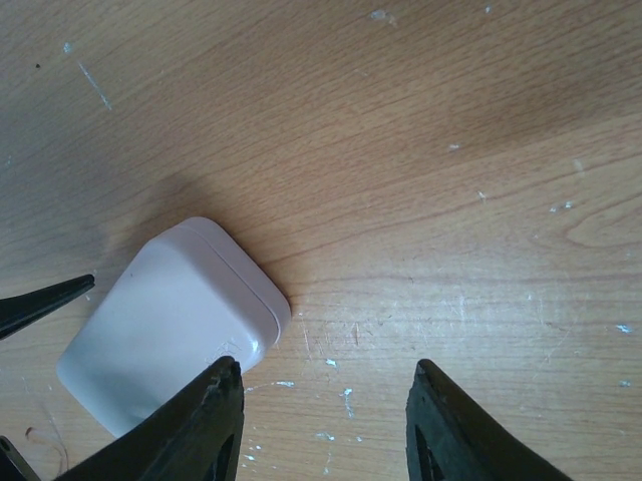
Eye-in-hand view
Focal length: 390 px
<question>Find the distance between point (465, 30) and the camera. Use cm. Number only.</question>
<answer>11.3</answer>
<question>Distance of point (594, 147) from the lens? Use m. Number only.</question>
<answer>0.113</answer>
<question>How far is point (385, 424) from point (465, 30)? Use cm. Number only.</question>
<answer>17.0</answer>
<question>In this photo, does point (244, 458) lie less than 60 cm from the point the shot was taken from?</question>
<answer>yes</answer>
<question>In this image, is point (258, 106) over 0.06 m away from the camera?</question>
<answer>yes</answer>
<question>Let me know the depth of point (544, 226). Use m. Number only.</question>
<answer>0.126</answer>
